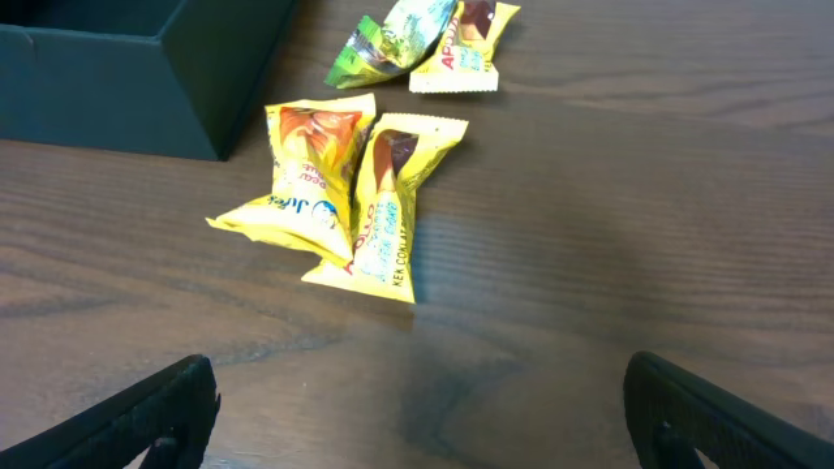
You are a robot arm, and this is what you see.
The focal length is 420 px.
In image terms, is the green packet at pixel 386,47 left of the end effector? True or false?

true

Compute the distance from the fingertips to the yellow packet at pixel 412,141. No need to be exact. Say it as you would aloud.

one hundred fifty millimetres

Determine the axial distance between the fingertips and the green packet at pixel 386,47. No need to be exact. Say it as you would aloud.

two hundred ten millimetres

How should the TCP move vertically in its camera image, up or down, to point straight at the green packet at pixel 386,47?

up

